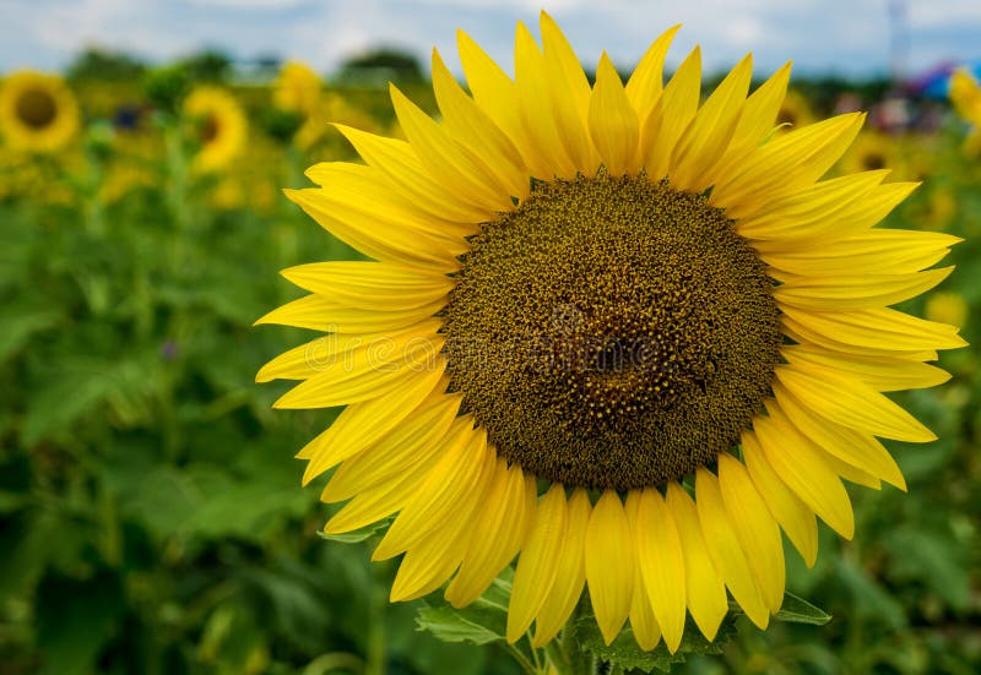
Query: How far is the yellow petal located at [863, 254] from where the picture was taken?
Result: around 37.3 cm
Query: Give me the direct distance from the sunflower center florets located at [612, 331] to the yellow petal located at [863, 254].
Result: around 7.3 cm
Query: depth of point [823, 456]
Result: around 38.3 cm
